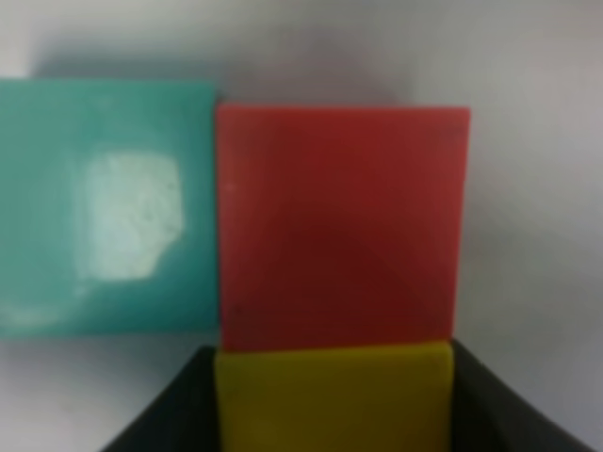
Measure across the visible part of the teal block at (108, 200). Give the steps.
Physical span ≈ 4.3 cm
Opposite edges: (108, 81), (108, 331)
Apparent span = 331 − 81 = 250 px
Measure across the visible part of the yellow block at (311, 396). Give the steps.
Physical span ≈ 4.3 cm
Opposite edges: (217, 396), (451, 396)
Apparent span = 451 − 217 = 234 px
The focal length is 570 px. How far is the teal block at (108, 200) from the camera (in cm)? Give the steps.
Distance = focal length × physical span ÷ apparent span = 570 × 4.3 ÷ 250 = 9.8 cm
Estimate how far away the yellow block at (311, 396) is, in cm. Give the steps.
Distance = focal length × physical span ÷ apparent span = 570 × 4.3 ÷ 234 = 10.5 cm
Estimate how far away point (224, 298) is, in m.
0.101
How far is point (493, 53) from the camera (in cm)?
12.3
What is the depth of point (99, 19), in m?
0.112
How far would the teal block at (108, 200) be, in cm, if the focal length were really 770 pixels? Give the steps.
Distance = focal length × physical span ÷ apparent span = 770 × 4.3 ÷ 250 = 13.2 cm
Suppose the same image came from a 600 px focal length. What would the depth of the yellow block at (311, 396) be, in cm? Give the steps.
Distance = focal length × physical span ÷ apparent span = 600 × 4.3 ÷ 234 = 11.0 cm
